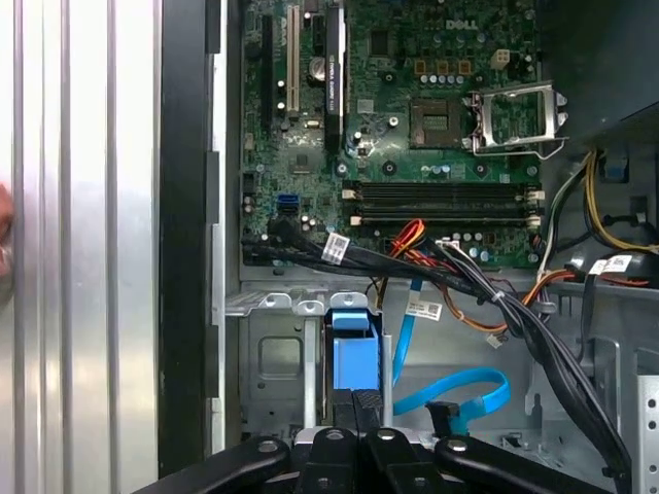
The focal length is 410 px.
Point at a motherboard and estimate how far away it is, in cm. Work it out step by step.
Pixel: (369, 128)
Endpoints: (242, 134), (546, 134)
Span in pixels = 546 − 242 = 304 px
Actual span ≈ 24.0 cm
Depth = focal length × actual span ÷ span in pixels = 410 × 24.0 ÷ 304 = 32.4 cm
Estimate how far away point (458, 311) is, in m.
0.329
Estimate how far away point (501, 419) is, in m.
0.348
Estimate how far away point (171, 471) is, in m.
0.172
